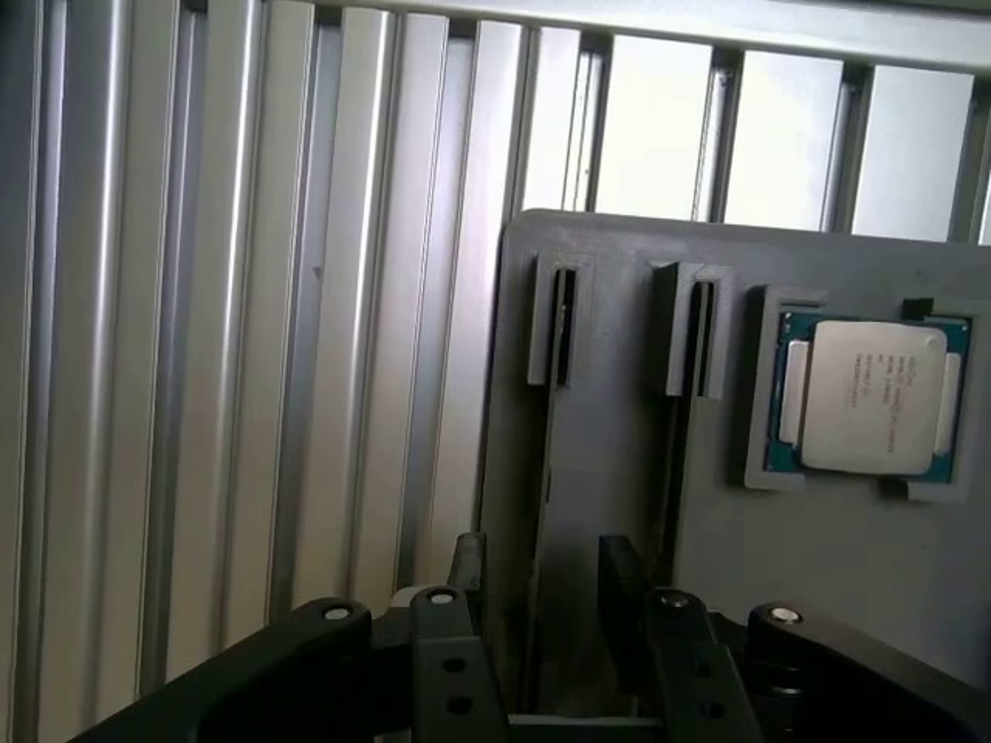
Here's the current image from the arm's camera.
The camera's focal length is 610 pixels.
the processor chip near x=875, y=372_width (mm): 37
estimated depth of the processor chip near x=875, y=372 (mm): 165
